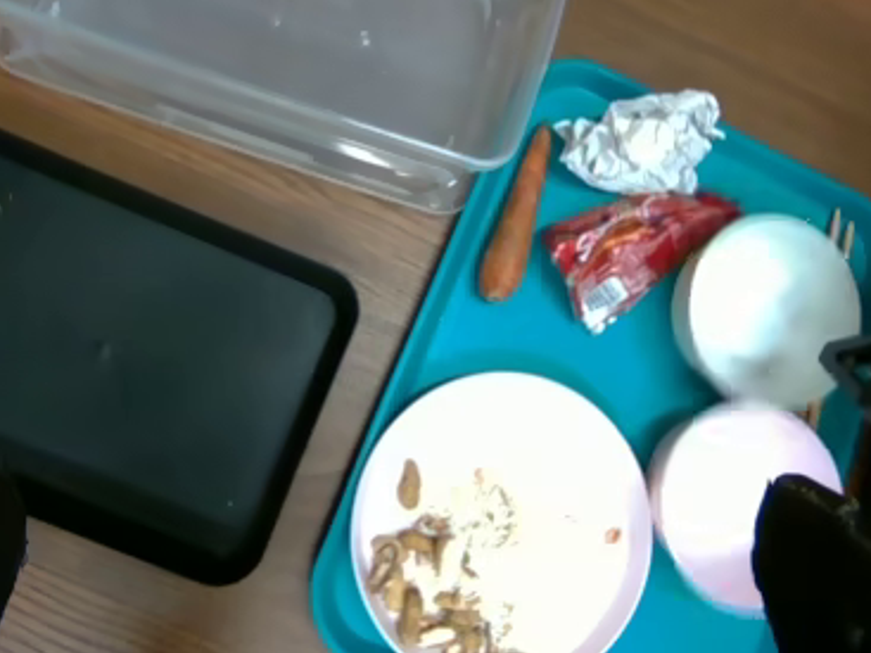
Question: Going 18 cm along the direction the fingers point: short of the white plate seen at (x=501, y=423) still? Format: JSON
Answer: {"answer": true}

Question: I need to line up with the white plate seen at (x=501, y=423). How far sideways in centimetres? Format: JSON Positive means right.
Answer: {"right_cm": 6.9}

